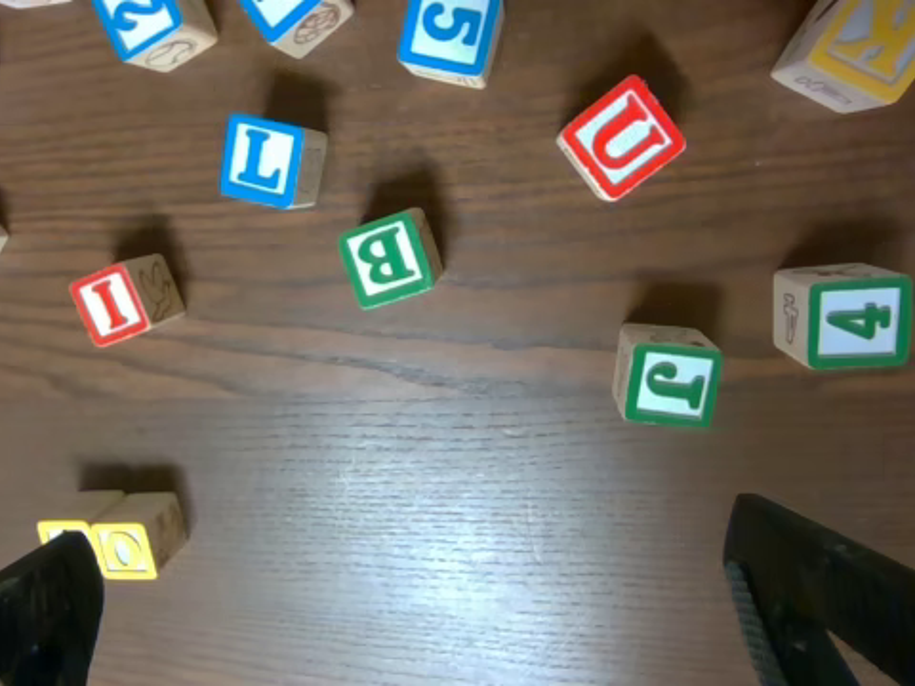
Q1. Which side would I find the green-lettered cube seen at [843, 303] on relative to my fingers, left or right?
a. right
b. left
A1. a.

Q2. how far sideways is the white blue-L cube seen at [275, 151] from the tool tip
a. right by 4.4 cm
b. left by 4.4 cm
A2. b.

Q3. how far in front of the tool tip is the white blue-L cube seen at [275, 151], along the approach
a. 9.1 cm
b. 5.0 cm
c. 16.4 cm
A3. c.

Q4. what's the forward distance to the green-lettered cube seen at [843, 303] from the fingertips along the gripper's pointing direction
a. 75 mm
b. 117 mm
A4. b.

